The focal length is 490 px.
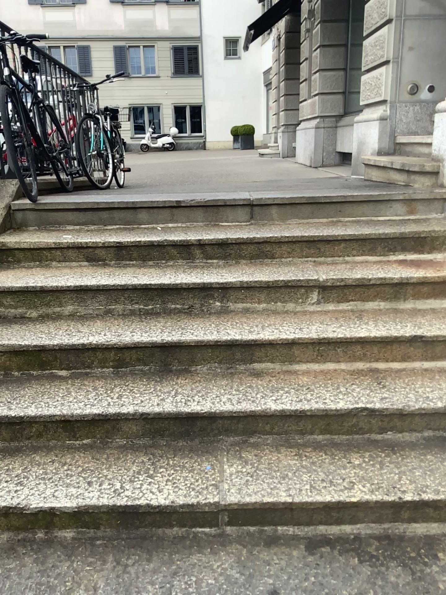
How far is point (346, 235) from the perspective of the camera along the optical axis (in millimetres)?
2914

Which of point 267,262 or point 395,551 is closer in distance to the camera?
point 395,551

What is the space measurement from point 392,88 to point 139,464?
12.6 feet

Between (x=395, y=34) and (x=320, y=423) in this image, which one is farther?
(x=395, y=34)

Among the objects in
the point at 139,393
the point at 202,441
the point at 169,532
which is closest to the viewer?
the point at 169,532

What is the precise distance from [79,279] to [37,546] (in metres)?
1.34

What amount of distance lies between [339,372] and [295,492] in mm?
647

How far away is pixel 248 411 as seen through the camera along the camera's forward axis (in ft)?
6.83

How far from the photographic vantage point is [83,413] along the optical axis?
6.90 ft

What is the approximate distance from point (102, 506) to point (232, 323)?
3.33 feet

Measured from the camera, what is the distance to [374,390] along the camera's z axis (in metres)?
2.12

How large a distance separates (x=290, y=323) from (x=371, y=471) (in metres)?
0.79

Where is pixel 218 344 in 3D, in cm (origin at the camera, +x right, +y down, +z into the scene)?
(-2, 26, 238)

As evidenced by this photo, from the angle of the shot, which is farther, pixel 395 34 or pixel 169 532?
pixel 395 34

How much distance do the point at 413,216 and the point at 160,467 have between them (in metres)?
2.09

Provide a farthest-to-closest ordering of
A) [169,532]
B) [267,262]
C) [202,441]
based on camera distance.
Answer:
[267,262] → [202,441] → [169,532]

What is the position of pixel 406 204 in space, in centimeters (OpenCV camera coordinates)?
(116, -54, 310)

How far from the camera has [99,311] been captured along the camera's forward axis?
2557mm

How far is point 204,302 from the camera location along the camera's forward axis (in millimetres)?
2625

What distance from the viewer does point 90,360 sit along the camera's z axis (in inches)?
94.0

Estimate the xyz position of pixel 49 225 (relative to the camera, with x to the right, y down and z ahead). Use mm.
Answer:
(-1104, -417, 3141)

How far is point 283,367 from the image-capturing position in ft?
7.51

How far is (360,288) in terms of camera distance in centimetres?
267
